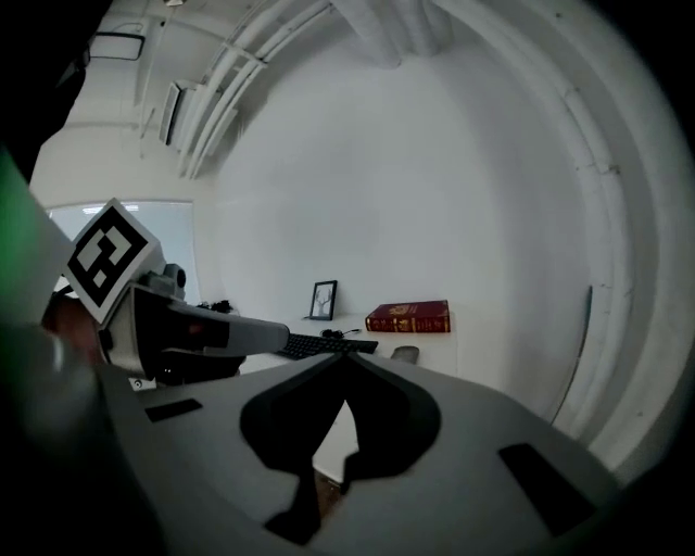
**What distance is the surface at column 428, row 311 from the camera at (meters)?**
0.499 m

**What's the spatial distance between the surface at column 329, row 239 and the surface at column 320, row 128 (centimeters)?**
69.1 cm

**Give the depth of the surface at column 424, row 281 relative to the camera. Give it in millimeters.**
609 mm

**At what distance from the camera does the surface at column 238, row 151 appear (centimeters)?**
137.8 cm

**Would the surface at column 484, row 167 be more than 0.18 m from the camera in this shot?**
Yes

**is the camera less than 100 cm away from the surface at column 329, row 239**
Yes

